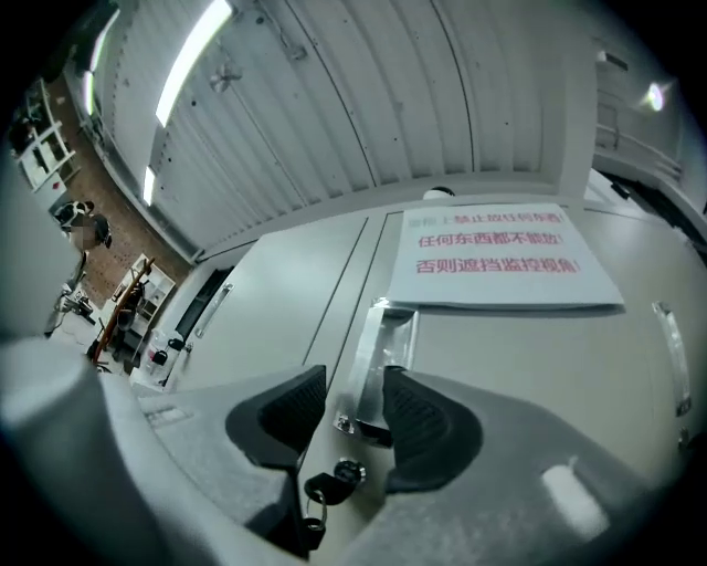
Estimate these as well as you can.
> Distance from camera to the chrome handle at pixel 381,360 minus distance to pixel 316,397: what is it? Use cm. Return JSON.
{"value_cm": 2.5}
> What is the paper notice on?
The pale cabinet
> How do pixel 286,206 and pixel 467,322 compare, which is closer to the camera? Return JSON.
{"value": "pixel 467,322"}
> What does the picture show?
A gripper with black-tipped jaws is in front of a pale cabinet with metal handles, keys and a paper notice in red Chinese text, with a cluttered room off to the left.
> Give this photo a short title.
Gripper at a metal cabinet
> Tell me: pixel 278,252 or pixel 389,278, which is nearer the camera? Return JSON.
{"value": "pixel 389,278"}
